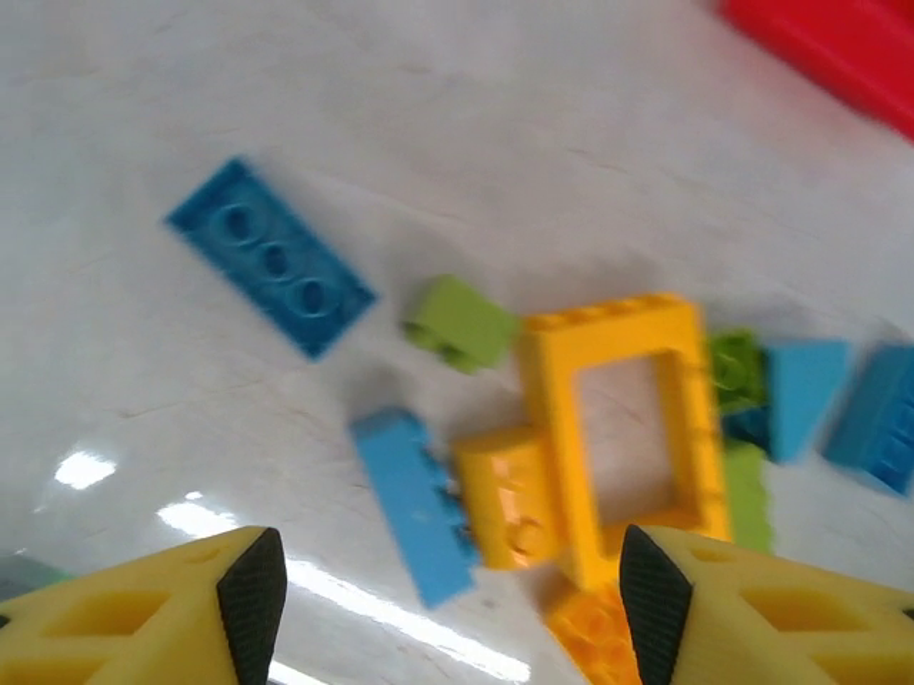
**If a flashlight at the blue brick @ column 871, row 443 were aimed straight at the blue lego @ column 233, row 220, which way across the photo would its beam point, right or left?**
left

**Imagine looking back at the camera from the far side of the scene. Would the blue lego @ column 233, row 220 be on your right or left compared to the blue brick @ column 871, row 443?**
right

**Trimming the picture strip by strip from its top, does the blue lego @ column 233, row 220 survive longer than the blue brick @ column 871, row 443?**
no

